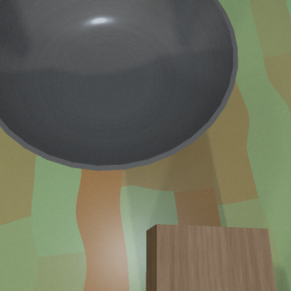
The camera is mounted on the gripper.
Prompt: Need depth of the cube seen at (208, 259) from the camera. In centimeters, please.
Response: About 14.3 centimeters

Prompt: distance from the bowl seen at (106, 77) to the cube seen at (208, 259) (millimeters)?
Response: About 149 millimeters

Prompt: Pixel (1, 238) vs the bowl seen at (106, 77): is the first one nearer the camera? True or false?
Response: True

